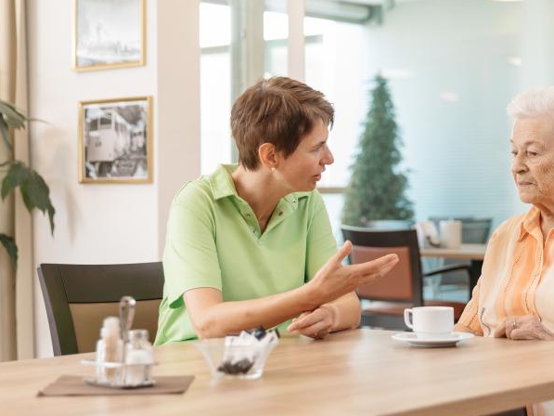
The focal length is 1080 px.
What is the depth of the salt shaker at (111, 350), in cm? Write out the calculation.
Edges: (111, 316), (108, 383)
Actual size ≈ 9.4 cm
Size in the image = √((111 − 108)² + (383 − 316)²) = 67 px
Distance = focal length × actual size / size in the image = 1080 × 9.4 / 67 = 151.5 cm
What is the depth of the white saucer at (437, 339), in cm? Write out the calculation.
Edges: (390, 337), (473, 337)
Actual size ≈ 15.1 cm
Size in the image = 473 − 390 = 83 px
Distance = focal length × actual size / size in the image = 1080 × 15.1 / 83 = 196.5 cm
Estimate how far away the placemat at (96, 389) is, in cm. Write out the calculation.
Edges: (44, 387), (189, 387)
Actual size ≈ 19.9 cm
Size in the image = 189 − 44 = 145 px
Distance = focal length × actual size / size in the image = 1080 × 19.9 / 145 = 148.2 cm
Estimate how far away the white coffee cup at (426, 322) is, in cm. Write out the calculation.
Edges: (404, 323), (454, 320)
Actual size ≈ 9.4 cm
Size in the image = √((454 − 404)² + (323 − 320)²) = 50 px
Distance = focal length × actual size / size in the image = 1080 × 9.4 / 50 = 203.0 cm
